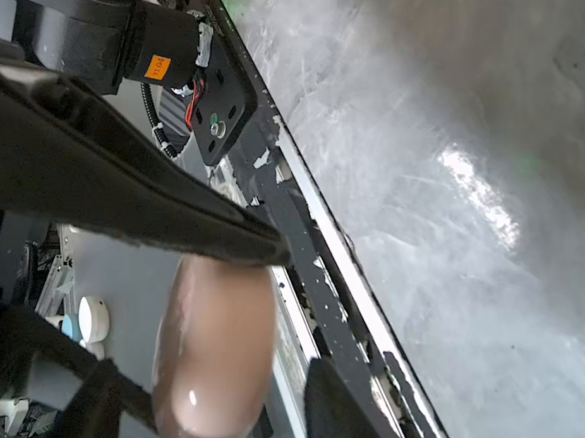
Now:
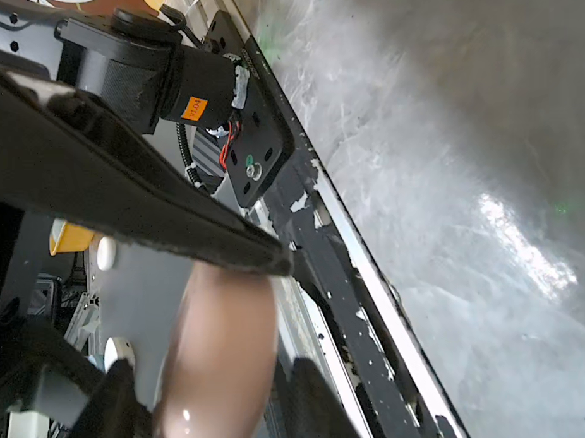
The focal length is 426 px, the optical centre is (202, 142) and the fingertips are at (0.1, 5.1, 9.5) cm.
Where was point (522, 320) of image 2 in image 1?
[461, 262]
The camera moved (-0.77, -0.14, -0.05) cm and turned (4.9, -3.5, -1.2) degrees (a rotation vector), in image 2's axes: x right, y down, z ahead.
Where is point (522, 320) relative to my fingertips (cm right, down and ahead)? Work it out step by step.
In image 1: (461, 262)
Lens distortion: small
With the camera's turn undone = (461, 262) rotated by (-4.9, 3.5, 1.2) degrees = (503, 314)
Disparity in x = 503 - 522 = -19 px
Pixels from centre = 503 - 202 = 301 px
Depth = (focal length * move right - pixels from centre * move ahead) / disparity = (426 * (-0.77) - 301 * (-0.05)) / (-19) = (-328.02 - (-15.05)) / (-19) = -312.97 / (-19) = 16.5 cm
Right of the camera: about 12.4 cm
Down from the camera: about 6.5 cm
Offset = (right, down, depth) - fingertips = (12.4, 6.5, 16.5) - (0.1, 5.1, 9.5) = (12.3, 1.4, 7.0) cm
Is that point where the fingertips would close? no
